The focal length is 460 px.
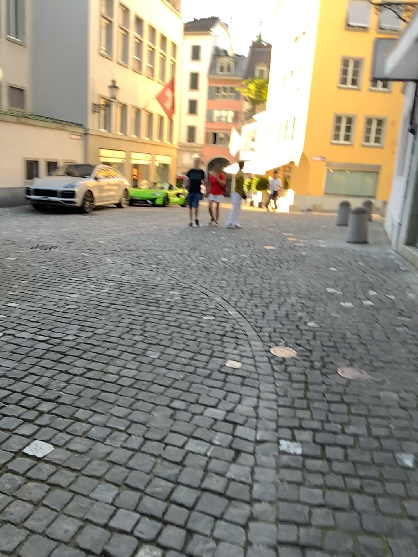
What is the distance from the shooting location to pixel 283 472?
79.5 inches

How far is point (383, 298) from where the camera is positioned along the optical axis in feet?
15.5

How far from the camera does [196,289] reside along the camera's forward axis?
490 centimetres

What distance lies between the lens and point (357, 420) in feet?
7.96

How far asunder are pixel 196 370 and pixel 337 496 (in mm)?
1264

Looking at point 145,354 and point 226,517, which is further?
point 145,354

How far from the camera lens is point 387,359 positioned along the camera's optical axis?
319 centimetres

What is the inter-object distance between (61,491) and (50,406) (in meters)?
0.64

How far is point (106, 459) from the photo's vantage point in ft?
6.52

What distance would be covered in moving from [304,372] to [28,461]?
5.73 ft

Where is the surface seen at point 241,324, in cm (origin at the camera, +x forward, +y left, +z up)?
(390, -28, -44)

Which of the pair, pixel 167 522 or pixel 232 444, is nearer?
pixel 167 522

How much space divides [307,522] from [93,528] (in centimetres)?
78

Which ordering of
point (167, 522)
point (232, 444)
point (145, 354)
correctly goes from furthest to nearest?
point (145, 354)
point (232, 444)
point (167, 522)

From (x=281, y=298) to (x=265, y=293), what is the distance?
0.68 ft

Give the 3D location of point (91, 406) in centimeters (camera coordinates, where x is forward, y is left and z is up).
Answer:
(239, 60, -69)

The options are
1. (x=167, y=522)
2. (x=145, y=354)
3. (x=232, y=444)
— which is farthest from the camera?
(x=145, y=354)

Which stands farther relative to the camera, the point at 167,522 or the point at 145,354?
the point at 145,354

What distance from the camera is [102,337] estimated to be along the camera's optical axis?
11.0ft

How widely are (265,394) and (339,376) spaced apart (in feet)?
1.80

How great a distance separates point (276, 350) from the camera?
3299 millimetres

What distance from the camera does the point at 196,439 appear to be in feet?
7.22

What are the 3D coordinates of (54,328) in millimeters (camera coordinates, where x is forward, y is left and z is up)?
(3424, 1135, -415)
